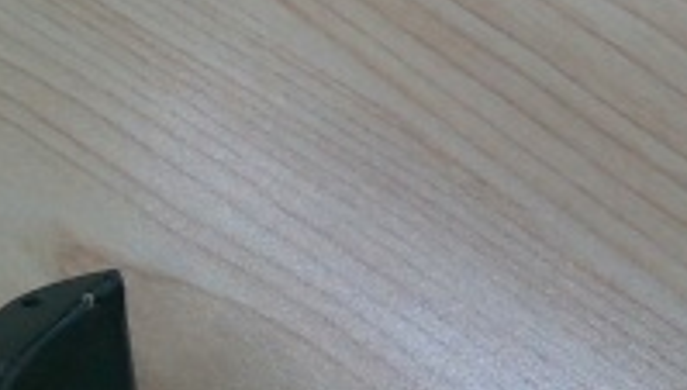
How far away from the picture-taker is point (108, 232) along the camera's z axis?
116 mm

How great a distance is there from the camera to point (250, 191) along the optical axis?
11.8cm

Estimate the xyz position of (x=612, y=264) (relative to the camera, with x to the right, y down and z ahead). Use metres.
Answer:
(0.039, 0.010, 0.105)

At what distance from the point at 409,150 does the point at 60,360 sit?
0.063 m

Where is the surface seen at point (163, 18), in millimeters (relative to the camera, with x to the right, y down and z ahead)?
(-31, -30, 138)

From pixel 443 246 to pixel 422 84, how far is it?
3.0 cm

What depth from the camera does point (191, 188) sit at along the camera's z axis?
0.390 ft

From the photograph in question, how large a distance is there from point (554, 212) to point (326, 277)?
3.5 centimetres

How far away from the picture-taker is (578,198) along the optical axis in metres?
0.111

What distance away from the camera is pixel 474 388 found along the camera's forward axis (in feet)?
0.321

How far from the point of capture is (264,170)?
119mm

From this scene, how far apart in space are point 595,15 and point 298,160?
0.058 metres

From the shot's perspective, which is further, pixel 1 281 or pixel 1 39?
pixel 1 39

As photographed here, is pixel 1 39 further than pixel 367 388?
Yes

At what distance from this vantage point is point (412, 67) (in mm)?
127

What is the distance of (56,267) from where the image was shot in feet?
0.374

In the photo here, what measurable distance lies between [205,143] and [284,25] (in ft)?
0.088

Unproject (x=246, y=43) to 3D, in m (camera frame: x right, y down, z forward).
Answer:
(-0.016, -0.026, 0.133)

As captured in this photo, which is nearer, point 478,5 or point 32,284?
point 32,284

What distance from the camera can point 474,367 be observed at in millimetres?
99

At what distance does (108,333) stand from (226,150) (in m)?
0.046
